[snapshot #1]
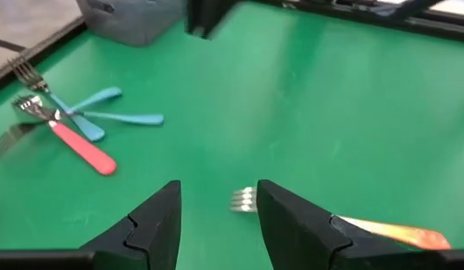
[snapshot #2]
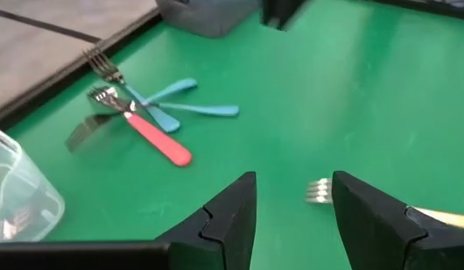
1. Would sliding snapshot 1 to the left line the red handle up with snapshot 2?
no
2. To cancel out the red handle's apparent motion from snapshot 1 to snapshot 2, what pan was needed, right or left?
right
